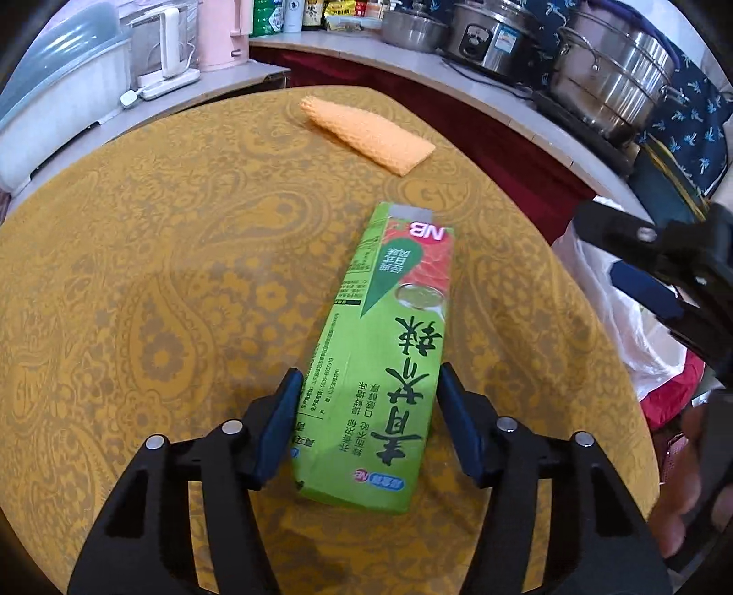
Seen from the camera, the spot at pixel (x=378, y=337) lies at a depth of one hundred seventeen millimetres.
The distance from the camera to the spot at pixel (x=301, y=413) comes out to ninety-nine millimetres.
The z-distance from the camera to the spot at pixel (x=336, y=187) is two hundred two millimetres.
Between the spot at pixel (x=127, y=264) and the spot at pixel (x=494, y=120), the nearer to the camera turns out to be the spot at pixel (x=127, y=264).
Between the spot at pixel (x=545, y=193) and the spot at pixel (x=446, y=242), the one closer to the camera is the spot at pixel (x=446, y=242).
Going straight from the spot at pixel (x=545, y=193) to the spot at pixel (x=127, y=264) covers six hundred sixteen millimetres.
Taking depth into account, the spot at pixel (x=494, y=120) and the spot at pixel (x=336, y=187) are three hundred forty-six millimetres apart.
A string stretched from the spot at pixel (x=301, y=413) to the spot at pixel (x=378, y=337) would measure forty-four millimetres.
